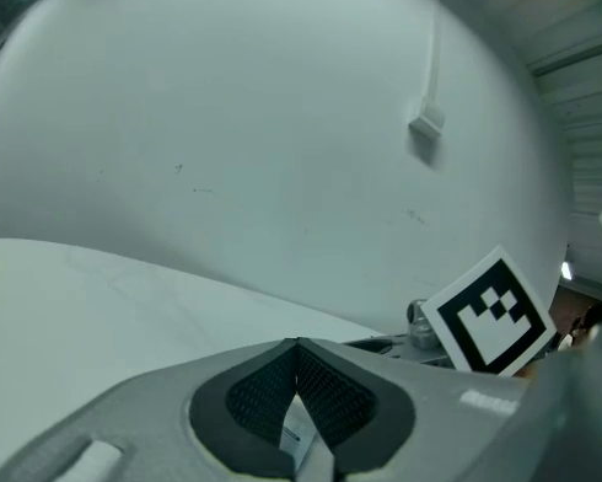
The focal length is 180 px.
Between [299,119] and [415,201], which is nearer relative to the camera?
[299,119]

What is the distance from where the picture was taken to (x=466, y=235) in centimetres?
50.0

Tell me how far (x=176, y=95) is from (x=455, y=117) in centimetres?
81.0

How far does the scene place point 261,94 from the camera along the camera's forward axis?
37.1cm

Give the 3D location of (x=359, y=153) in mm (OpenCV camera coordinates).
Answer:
(140, -213, 417)

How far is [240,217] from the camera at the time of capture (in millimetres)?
401

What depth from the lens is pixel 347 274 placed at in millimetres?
455

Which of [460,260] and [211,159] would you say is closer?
[211,159]

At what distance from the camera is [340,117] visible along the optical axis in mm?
400

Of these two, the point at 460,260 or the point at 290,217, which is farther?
the point at 460,260

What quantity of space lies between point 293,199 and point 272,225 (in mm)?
74

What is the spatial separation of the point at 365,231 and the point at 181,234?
1.442ft

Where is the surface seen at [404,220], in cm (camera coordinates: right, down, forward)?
(27.5, -5.6, 45.6)

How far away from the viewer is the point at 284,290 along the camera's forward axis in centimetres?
43.7

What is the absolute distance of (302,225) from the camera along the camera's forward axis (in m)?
0.422

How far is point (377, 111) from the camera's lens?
0.408 m

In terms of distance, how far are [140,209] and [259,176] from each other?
0.999 feet
